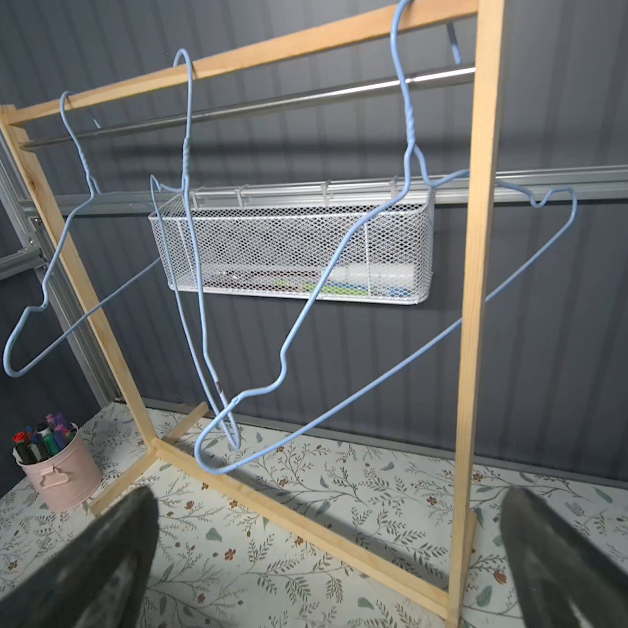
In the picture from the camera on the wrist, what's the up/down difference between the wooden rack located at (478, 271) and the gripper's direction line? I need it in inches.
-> Up 0.2 inches
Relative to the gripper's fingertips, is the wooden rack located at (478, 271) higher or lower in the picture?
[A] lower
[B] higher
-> [B]
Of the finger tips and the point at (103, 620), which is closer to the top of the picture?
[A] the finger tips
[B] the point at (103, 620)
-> [A]
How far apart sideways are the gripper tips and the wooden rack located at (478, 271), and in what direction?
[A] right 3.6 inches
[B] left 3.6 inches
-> [A]
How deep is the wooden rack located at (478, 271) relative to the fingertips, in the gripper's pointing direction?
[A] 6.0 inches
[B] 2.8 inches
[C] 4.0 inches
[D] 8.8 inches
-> [A]
